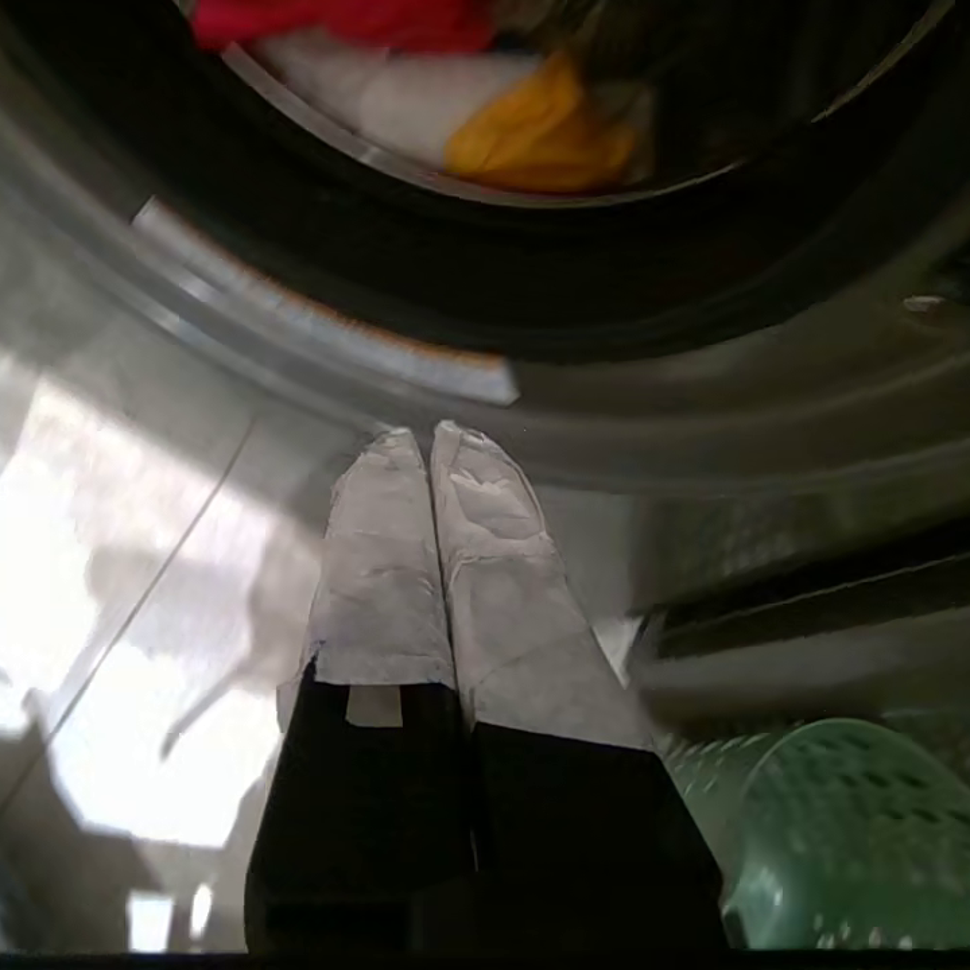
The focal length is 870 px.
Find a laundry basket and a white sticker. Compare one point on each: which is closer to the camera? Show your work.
Laundry basket: pixel (875, 860), depth ≈ 66.8 cm
White sticker: pixel (456, 372), depth ≈ 50.7 cm
Compare the depths: 50.7 < 66.8
Closer: white sticker
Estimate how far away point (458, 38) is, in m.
0.503
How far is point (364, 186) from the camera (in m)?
0.515
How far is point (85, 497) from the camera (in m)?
0.823
